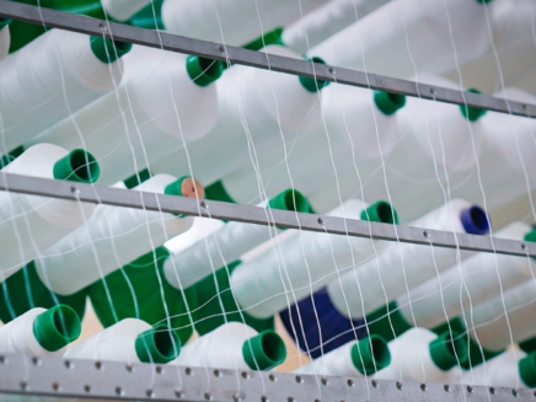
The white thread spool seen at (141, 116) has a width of 0.17 m.
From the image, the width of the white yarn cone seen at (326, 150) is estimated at 0.15 m.
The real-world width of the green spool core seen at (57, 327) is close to 0.05 m.
